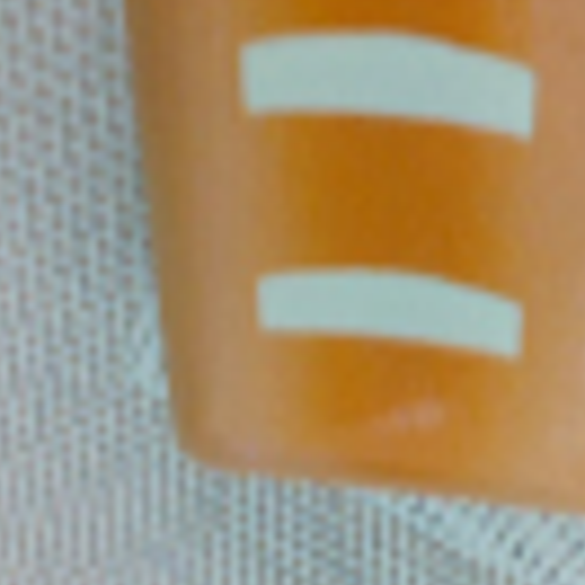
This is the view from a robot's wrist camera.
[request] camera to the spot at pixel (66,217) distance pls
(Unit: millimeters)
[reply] 136 millimeters
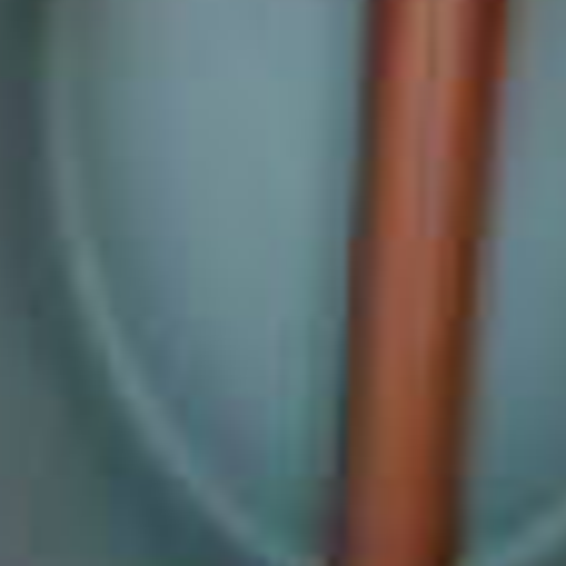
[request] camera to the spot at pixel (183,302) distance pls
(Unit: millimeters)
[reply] 262 millimeters
